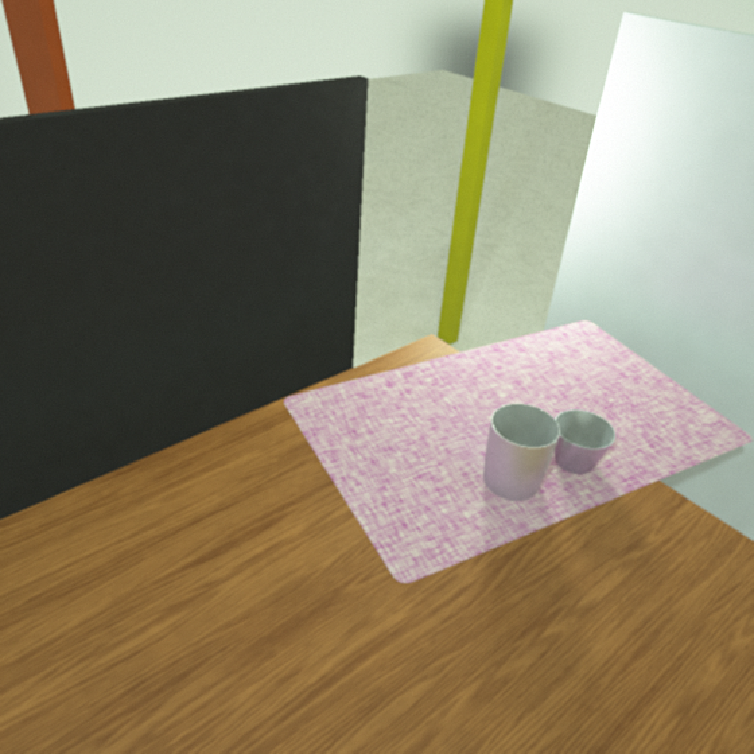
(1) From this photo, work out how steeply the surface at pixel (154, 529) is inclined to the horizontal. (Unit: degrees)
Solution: 0 degrees
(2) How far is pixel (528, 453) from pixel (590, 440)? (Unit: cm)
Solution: 16 centimeters
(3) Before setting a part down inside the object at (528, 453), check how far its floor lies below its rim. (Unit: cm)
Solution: 9 centimeters
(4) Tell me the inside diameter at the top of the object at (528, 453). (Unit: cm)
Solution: 8 centimeters
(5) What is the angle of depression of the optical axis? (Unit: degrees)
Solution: 36 degrees
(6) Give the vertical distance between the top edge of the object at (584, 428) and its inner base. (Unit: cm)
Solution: 5 centimeters
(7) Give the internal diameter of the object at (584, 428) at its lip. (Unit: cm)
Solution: 7 centimeters
